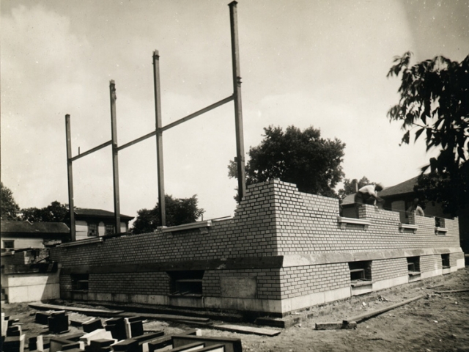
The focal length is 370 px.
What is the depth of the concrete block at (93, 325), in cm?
682.0
